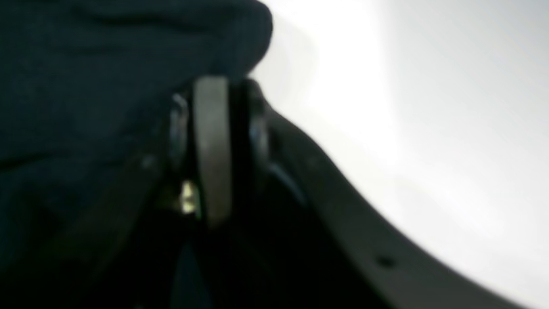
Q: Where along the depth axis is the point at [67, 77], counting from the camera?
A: Around 114 millimetres.
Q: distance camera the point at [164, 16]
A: Around 117 millimetres.
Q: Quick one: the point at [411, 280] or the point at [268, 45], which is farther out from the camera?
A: The point at [268, 45].
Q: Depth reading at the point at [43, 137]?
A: Around 110 millimetres.
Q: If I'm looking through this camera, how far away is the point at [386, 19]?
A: Around 127 millimetres.
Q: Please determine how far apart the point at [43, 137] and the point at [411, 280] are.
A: Around 109 millimetres.
